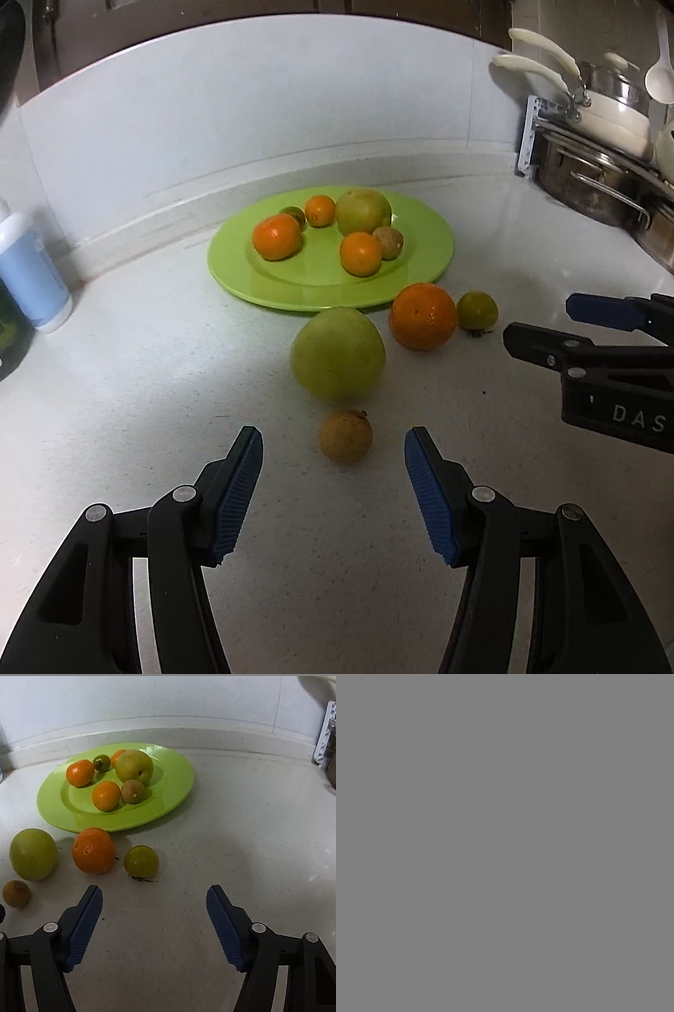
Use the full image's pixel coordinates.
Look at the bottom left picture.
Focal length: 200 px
Prompt: Any idea how wide the small green fruit @ (140, 861) is?
A: 5.0 centimetres B: 3.0 centimetres
Response: B

Prompt: How far away does the large green fruit @ (33, 854) sit from the point where this was shot?
A: 28.6 centimetres B: 106.5 centimetres C: 55.2 centimetres D: 14.8 centimetres
Response: D

Prompt: how far is the small green fruit @ (140, 861) from the small brown fruit @ (16, 894) in real life
A: 12.0 centimetres B: 24.6 centimetres C: 8.4 centimetres D: 17.2 centimetres
Response: A

Prompt: The green plate @ (170, 799) or the small brown fruit @ (16, 894): which one is nearer the camera?
A: the small brown fruit B: the green plate
Response: A

